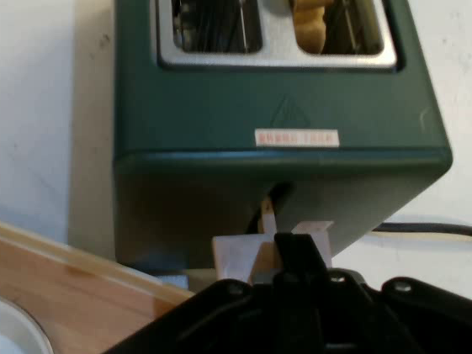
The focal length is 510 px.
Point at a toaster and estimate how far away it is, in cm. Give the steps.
Location: (233, 117)
Edge pixels: (114, 121), (442, 121)
Size in pixels = 442 - 114 = 328 px
Physical size ≈ 12.2 cm
Depth = focal length · physical size / size in pixels = 510 · 12.2 / 328 = 19.0 cm
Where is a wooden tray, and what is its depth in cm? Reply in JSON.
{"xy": [87, 300], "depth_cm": 30.2}
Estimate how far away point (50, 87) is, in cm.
36.3
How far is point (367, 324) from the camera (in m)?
0.110
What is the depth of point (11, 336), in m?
0.281
